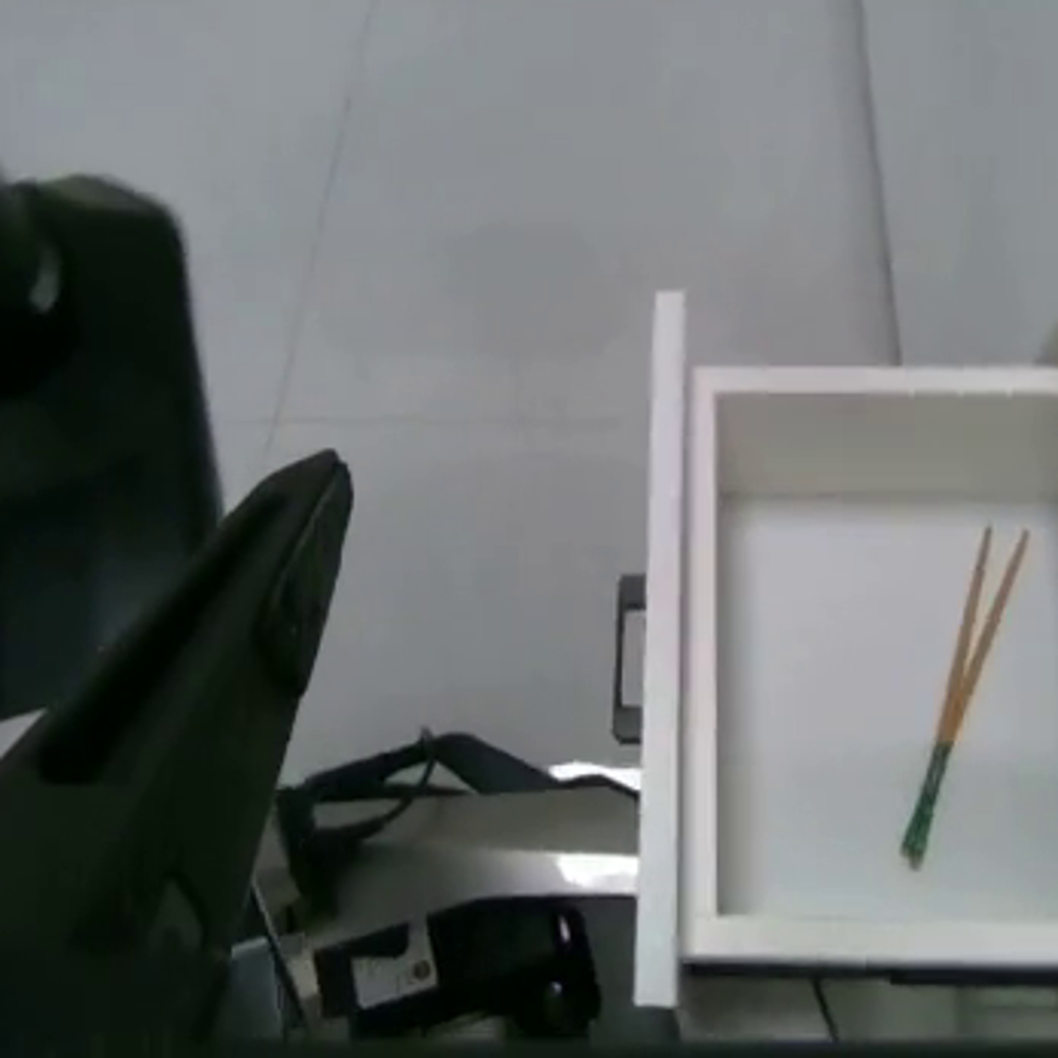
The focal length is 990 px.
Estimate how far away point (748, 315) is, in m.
1.171
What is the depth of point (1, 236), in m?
0.312
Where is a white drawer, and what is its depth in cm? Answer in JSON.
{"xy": [836, 474], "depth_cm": 67.5}
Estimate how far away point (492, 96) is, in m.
1.408
